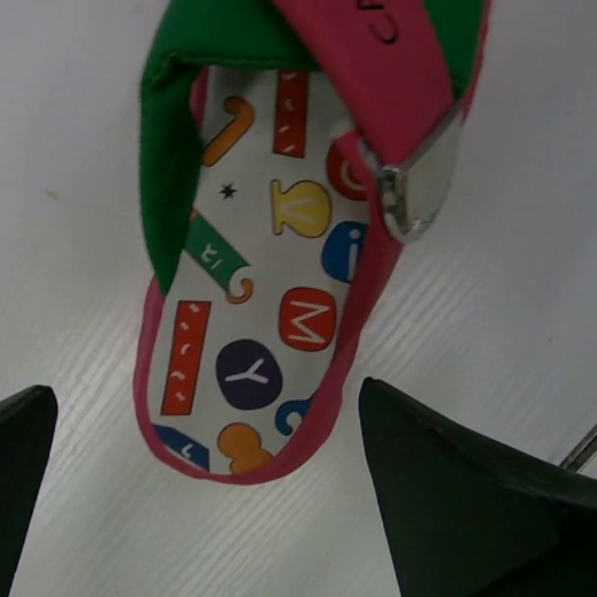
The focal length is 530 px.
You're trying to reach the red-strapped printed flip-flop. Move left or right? right
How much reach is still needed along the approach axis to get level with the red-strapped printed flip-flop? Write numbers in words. seven centimetres
